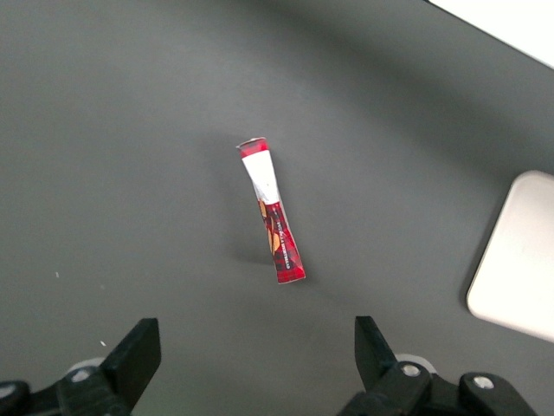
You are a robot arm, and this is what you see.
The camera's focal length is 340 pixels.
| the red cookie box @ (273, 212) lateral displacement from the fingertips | Right 5 millimetres. |
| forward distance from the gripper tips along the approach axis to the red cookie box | 317 millimetres. |
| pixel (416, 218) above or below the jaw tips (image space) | Above. |
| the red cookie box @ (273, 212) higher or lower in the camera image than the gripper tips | Higher. |
